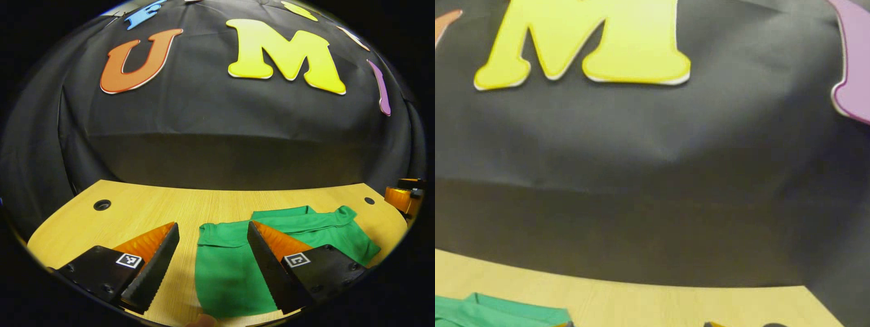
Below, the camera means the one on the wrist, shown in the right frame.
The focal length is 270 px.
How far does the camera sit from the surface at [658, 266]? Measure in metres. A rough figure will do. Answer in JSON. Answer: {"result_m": 0.38}
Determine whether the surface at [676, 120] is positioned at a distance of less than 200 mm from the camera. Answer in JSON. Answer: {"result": false}
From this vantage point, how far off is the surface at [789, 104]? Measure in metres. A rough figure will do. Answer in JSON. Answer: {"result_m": 0.33}
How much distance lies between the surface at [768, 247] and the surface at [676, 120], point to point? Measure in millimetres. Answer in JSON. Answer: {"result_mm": 267}
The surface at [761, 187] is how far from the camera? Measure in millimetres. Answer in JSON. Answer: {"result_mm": 349}
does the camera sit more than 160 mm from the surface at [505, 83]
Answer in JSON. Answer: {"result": true}
